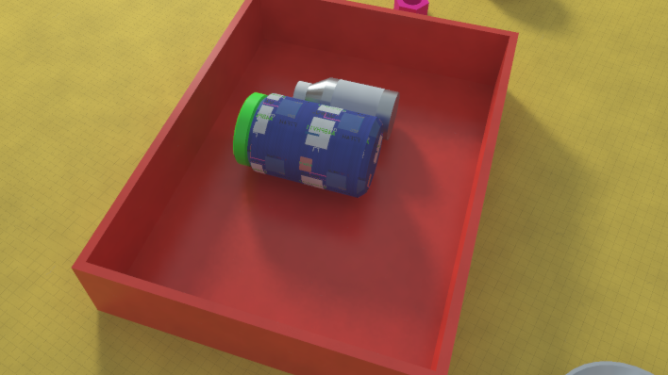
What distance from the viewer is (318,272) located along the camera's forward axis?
572 millimetres

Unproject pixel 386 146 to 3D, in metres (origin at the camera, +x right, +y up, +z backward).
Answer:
(0.055, 0.044, -0.667)

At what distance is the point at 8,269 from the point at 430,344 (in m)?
0.39

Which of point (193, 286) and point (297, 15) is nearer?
point (193, 286)

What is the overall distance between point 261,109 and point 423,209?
0.18 metres

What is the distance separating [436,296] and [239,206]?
0.21 metres

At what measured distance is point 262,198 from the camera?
622mm

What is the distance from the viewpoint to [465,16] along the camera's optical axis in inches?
31.79

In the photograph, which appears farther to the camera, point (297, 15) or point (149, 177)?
point (297, 15)

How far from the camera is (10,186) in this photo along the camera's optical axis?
2.064ft

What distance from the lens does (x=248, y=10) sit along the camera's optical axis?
698 millimetres

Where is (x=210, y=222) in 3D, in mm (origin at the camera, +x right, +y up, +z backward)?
(-120, -34, -603)

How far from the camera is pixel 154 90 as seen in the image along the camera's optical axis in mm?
717

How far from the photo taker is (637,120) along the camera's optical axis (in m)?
0.70

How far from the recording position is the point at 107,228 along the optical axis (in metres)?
0.51

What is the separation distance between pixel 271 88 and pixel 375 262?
0.841ft

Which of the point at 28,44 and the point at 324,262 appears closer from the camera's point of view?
the point at 324,262
